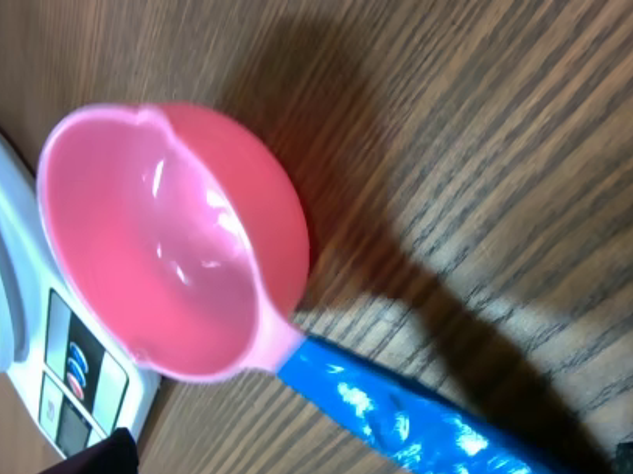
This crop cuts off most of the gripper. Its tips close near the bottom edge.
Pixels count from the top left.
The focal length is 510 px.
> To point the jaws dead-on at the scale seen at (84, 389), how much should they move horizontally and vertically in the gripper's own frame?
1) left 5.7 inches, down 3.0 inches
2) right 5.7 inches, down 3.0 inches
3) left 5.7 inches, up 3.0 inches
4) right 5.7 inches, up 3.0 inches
1
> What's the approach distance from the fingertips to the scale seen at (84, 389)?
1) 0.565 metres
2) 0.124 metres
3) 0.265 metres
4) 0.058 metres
2
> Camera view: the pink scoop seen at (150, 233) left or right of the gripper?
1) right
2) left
2
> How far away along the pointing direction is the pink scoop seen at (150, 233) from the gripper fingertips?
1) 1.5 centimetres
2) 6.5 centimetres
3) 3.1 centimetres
2
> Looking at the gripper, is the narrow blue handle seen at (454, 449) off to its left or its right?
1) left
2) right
2
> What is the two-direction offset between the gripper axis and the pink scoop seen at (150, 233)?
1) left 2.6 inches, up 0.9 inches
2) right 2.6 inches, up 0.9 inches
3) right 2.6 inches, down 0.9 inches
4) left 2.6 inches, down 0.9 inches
1
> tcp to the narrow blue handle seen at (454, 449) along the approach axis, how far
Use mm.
11 millimetres
